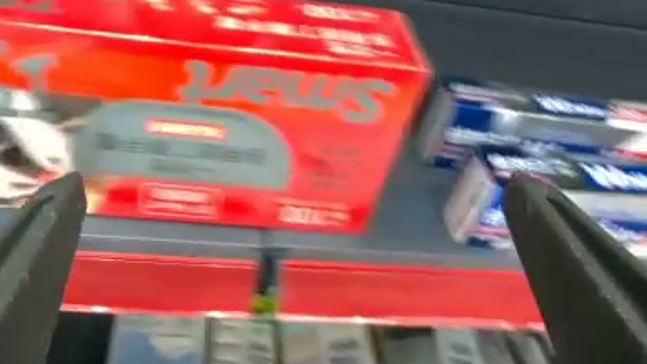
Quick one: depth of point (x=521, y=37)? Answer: 597 millimeters.
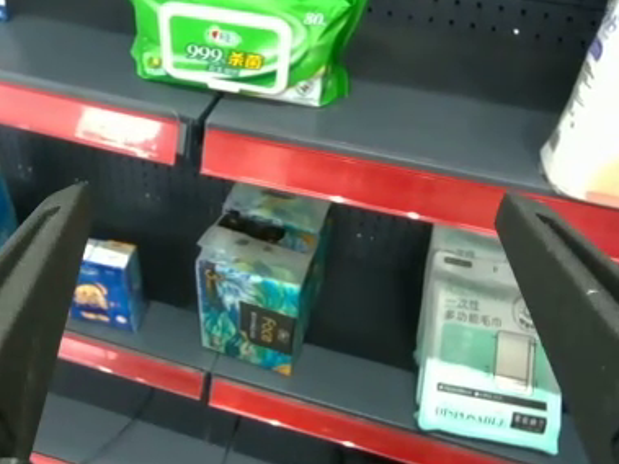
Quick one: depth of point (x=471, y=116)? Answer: 509 millimeters.
